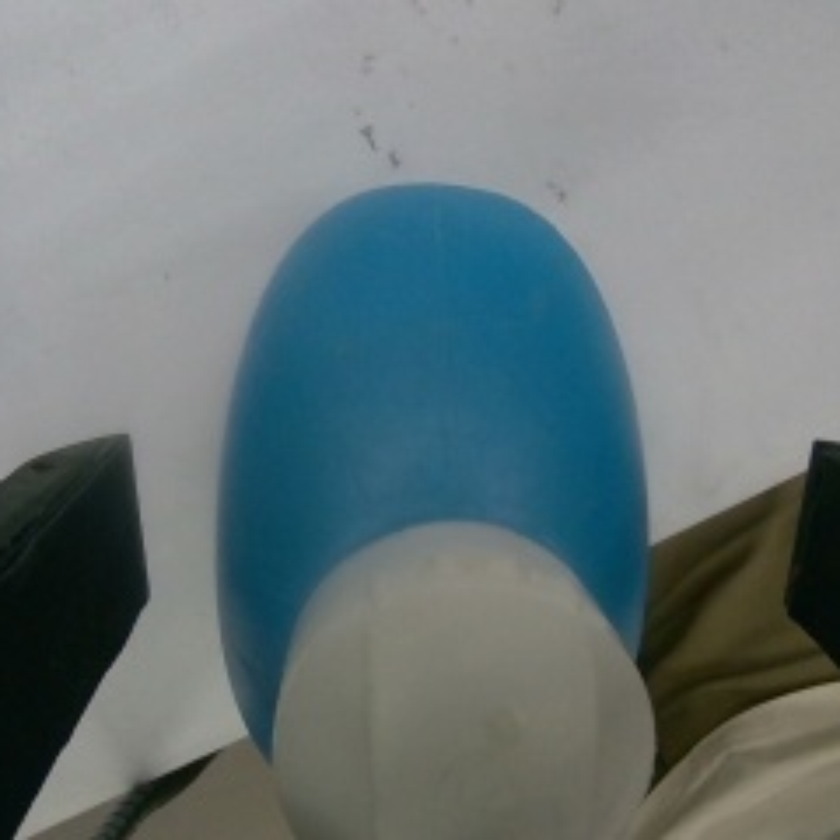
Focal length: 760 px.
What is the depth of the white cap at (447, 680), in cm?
5.5
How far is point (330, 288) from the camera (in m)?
0.083
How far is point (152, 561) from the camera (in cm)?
25.7
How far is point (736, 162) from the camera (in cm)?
23.5
